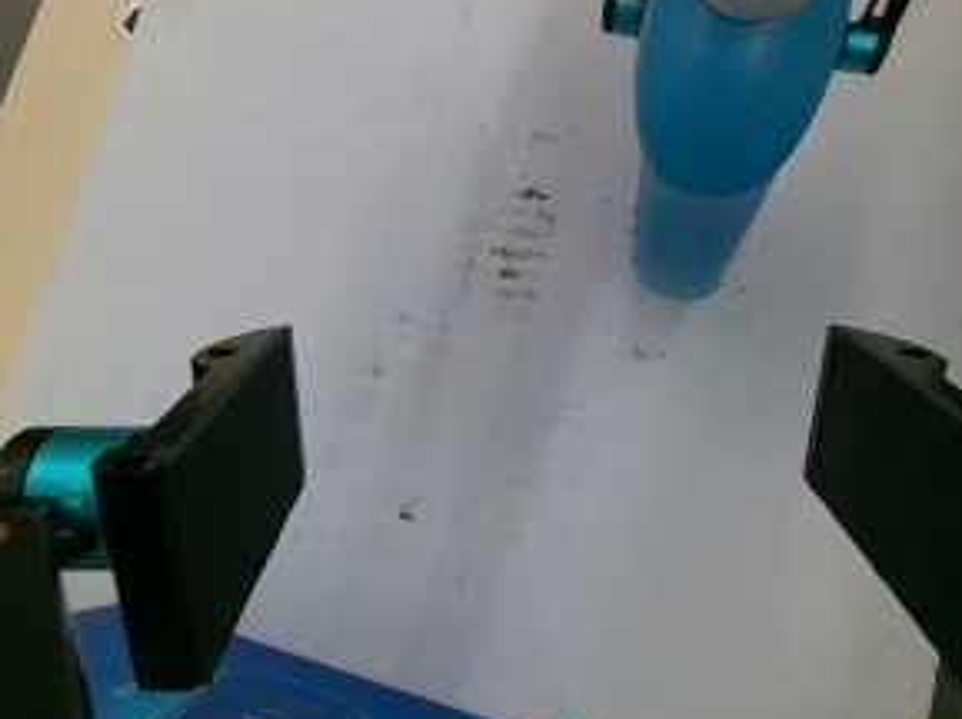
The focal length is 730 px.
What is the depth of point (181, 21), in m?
0.44
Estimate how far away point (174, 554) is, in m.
0.07
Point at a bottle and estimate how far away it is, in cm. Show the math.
Pixel: (730, 71)
Opposite edges: (638, 118), (804, 135)
Apparent span = √((804 − 638)² + (135 − 118)²) = 167 px
True span ≈ 4.4 cm
Depth = focal length × true span / apparent span = 730 × 4.4 / 167 = 19.2 cm
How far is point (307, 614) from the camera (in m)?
0.36
